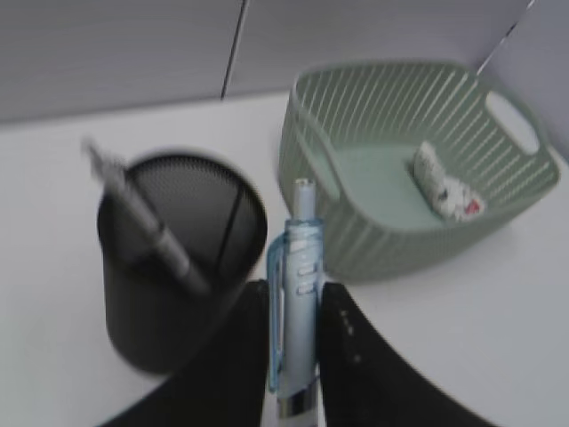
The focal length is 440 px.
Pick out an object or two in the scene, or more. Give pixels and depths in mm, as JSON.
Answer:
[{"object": "waste paper", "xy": [442, 182], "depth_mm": 444}, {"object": "blue pen", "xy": [295, 268], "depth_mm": 112}]

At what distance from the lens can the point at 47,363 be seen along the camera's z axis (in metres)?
0.270

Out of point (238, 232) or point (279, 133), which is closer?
point (238, 232)

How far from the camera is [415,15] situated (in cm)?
48.7

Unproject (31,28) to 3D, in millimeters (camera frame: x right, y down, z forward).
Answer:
(-169, -113, 295)

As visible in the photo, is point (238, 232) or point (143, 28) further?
point (143, 28)

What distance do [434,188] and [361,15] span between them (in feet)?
0.619

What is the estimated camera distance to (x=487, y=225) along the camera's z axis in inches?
14.26

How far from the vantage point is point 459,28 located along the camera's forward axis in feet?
1.832

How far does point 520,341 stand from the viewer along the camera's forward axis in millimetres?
366

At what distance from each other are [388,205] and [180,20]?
0.835ft

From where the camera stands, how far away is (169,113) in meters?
0.415

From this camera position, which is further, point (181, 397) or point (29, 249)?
point (29, 249)

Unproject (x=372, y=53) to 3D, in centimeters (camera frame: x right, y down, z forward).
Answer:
(10.2, -16.6, 50.8)

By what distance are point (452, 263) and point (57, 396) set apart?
0.327m

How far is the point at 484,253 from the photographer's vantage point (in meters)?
0.423

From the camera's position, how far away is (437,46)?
0.568m

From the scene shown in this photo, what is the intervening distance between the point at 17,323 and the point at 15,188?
0.362 feet
